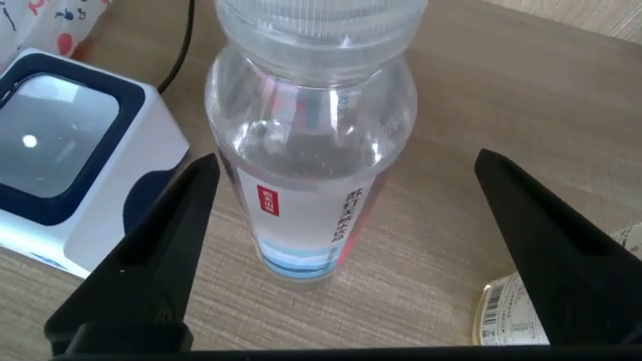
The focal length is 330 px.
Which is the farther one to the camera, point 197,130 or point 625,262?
point 197,130

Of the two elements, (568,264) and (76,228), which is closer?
(568,264)

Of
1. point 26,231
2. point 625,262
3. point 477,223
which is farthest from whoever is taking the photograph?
point 477,223

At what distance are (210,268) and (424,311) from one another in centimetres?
14.9

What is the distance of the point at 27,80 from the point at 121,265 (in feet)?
0.654

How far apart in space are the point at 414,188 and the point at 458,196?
36 mm

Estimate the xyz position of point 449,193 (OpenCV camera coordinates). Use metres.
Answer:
(0.102, 0.011, 0.257)

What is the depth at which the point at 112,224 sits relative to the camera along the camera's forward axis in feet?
0.651

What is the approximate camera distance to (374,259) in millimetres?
232

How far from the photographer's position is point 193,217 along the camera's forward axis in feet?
0.328

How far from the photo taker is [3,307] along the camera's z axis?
0.200m

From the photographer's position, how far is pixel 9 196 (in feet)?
0.567

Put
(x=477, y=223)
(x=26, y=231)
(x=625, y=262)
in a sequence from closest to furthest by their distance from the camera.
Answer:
1. (x=625, y=262)
2. (x=26, y=231)
3. (x=477, y=223)

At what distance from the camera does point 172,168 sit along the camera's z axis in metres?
0.240

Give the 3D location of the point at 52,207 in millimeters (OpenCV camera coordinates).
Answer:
(-143, 15, 173)

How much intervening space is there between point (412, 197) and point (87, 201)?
0.213 meters

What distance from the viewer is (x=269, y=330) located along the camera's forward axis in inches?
8.20

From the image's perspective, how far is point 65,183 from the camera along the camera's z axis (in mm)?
179

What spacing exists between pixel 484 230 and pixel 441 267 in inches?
1.82

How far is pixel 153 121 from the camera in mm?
208

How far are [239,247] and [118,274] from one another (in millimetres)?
156

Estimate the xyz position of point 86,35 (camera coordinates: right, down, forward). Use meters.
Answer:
(-0.214, -0.131, 0.296)
